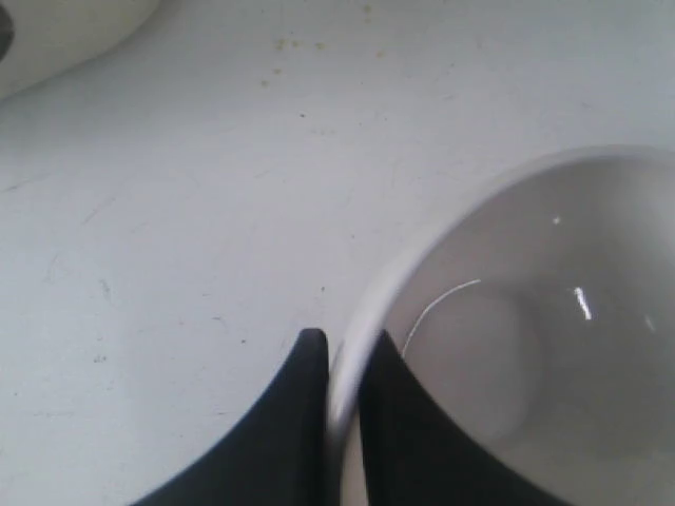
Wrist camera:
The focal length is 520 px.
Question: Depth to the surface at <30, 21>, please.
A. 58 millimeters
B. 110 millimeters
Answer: B.

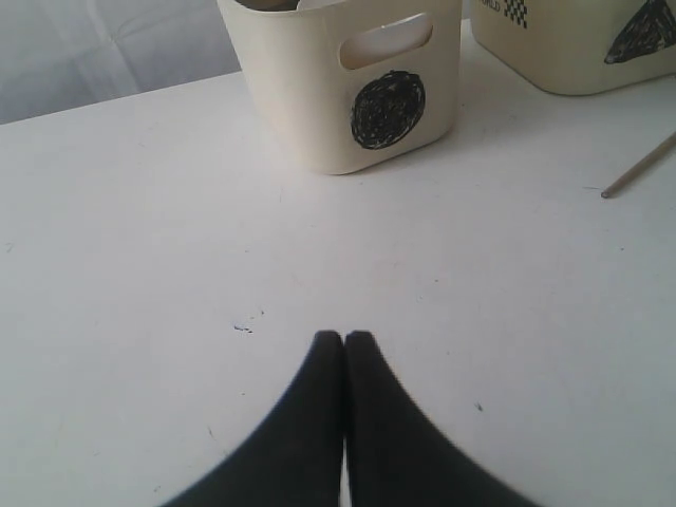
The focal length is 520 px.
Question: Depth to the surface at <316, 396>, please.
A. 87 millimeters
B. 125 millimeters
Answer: A.

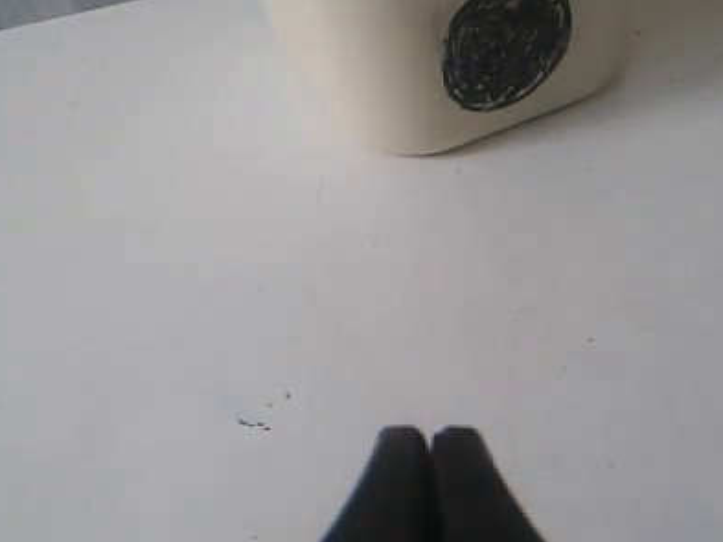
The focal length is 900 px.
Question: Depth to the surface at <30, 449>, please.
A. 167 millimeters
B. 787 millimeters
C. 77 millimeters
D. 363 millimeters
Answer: D.

